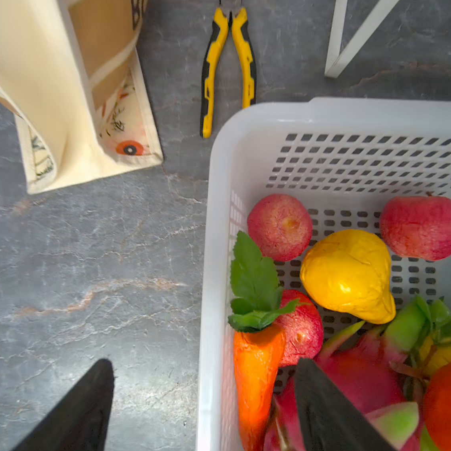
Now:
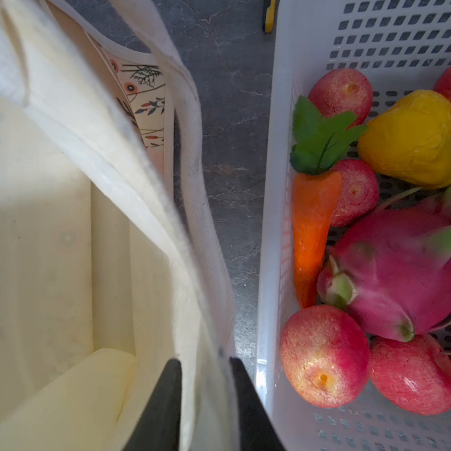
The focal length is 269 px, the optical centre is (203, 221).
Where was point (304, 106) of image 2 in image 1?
[244, 246]
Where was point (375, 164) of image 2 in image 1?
[318, 300]
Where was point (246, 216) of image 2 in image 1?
[186, 339]
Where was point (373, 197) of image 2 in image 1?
[318, 344]
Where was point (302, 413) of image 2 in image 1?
out of view
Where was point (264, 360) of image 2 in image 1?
out of view
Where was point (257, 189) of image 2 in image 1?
[197, 308]
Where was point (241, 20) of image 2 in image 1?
[178, 121]
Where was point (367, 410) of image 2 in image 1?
out of view
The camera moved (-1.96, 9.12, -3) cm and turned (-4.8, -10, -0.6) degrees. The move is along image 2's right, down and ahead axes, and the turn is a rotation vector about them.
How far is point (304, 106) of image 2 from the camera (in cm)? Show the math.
In image 1: (244, 246)
Lens distortion: small, but non-square pixels can throw off triangulation
Depth by eye ≈ 22.4 cm
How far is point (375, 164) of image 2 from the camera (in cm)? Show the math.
In image 1: (318, 300)
Lens distortion: small, but non-square pixels can throw off triangulation
Depth by eye ≈ 23.2 cm
